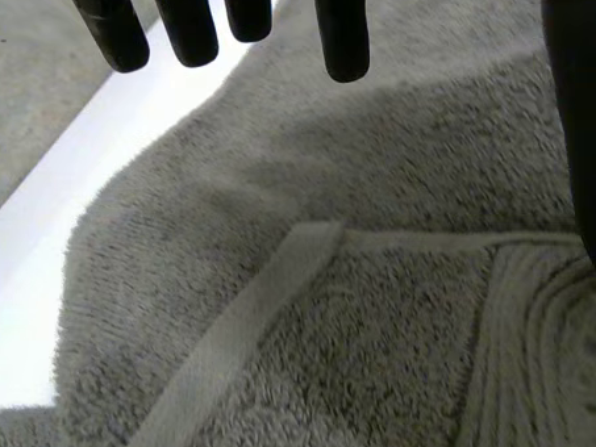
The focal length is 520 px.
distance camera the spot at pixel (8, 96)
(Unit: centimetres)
49.2 centimetres.
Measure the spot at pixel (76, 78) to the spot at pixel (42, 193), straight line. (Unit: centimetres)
13.7 centimetres.
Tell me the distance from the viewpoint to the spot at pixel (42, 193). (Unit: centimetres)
45.8 centimetres.
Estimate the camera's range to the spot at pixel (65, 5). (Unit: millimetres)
510 millimetres.
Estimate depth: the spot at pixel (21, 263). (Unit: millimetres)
399 millimetres.
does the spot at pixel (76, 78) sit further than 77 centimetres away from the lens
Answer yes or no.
No.
